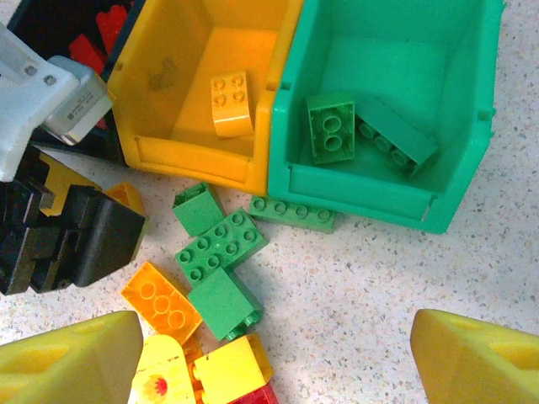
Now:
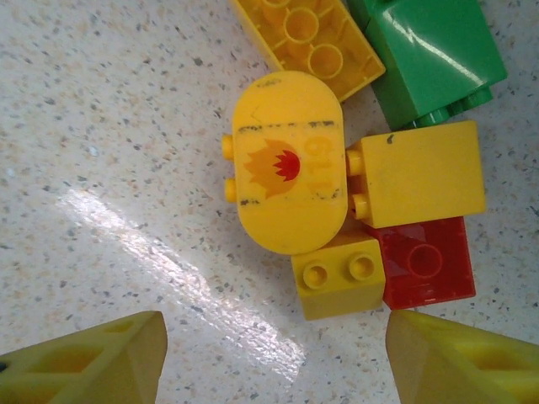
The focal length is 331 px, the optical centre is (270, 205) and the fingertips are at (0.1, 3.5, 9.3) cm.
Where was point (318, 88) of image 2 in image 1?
[168, 340]
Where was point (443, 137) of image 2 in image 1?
[233, 349]
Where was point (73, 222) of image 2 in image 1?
out of view
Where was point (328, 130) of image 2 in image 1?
[177, 361]
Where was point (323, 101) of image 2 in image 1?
[172, 346]
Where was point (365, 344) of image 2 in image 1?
out of view
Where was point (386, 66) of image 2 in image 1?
[201, 316]
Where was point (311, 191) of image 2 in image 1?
[175, 397]
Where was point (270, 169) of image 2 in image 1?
[153, 391]
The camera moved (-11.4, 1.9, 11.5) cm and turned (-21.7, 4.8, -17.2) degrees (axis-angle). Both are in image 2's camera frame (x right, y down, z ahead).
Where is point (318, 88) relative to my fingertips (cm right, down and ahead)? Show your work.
Match in image 1: (168, 340)
Lens distortion: small
With the camera's turn undone = (168, 340) rotated by (21.7, -4.8, 17.2) degrees = (128, 173)
Parallax in x = 128 - 318 = -190 px
Pixels from centre = 128 - 270 = -142 px
Depth = (focal length · move right - pixels from centre · move ahead) / parallax = (331 · (-11.4) - (-142) · 11.5) / (-190) = (-3773.4 - (-1633)) / (-190) = -2140.4 / (-190) = 11.3 cm
Right of the camera = (x - centre x) · depth / focal length = (318 - 270) · 11.3 / 331 = 1.6 cm
Down from the camera = (y - centre y) · depth / focal length = (88 - 205) · 11.3 / 331 = -4.0 cm
Offset = (right, down, depth) - fingertips = (1.6, -4.0, 11.3) - (0.1, 3.5, 9.3) = (1.5, -7.5, 2.0) cm
Between the fingers? no
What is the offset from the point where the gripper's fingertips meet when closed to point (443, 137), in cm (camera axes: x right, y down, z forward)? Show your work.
Match in image 1: (233, 349)
Lens distortion: small
With the camera's turn undone = (233, 349) rotated by (21.7, -4.8, 17.2) degrees = (188, 198)
Parallax in x = 188 - 443 = -255 px
Pixels from centre = 188 - 270 = -82 px
Depth = (focal length · move right - pixels from centre · move ahead) / parallax = (331 · (-11.4) - (-82) · 11.5) / (-255) = (-3773.4 - (-943)) / (-255) = -2830.4 / (-255) = 11.1 cm
Right of the camera = (x - centre x) · depth / focal length = (443 - 270) · 11.1 / 331 = 5.8 cm
Down from the camera = (y - centre y) · depth / focal length = (137 - 205) · 11.1 / 331 = -2.3 cm
Offset = (right, down, depth) - fingertips = (5.8, -2.3, 11.1) - (0.1, 3.5, 9.3) = (5.7, -5.8, 1.8) cm
Between the fingers? no
